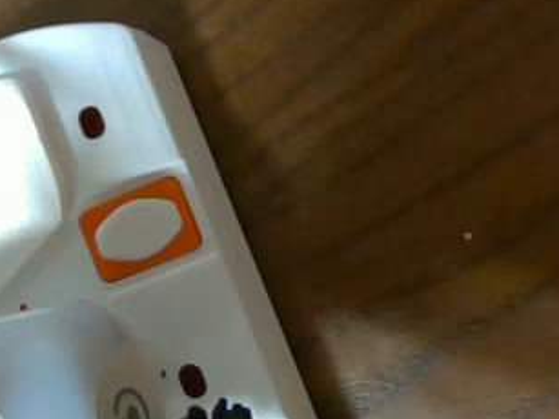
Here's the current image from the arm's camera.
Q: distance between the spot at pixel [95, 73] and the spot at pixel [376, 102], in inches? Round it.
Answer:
I get 2 inches.
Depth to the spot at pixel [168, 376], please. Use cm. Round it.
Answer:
That's 11 centimetres.
